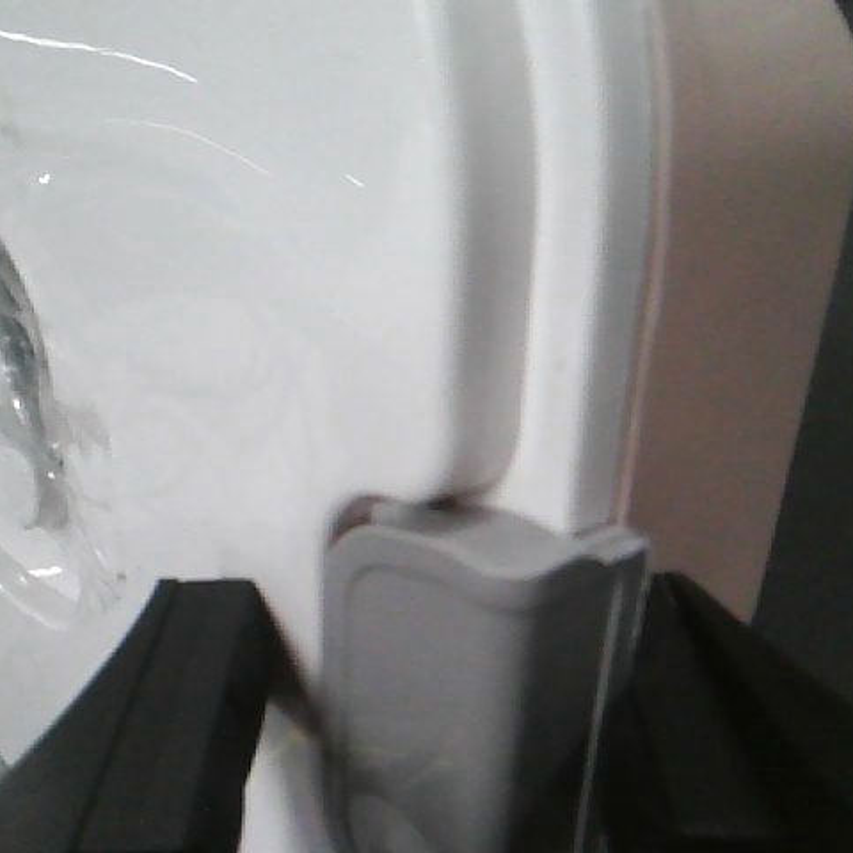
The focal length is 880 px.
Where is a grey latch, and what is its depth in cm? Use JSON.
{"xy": [478, 629], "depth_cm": 8.0}
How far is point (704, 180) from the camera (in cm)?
7.8
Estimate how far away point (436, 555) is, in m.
0.082
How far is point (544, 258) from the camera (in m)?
0.078
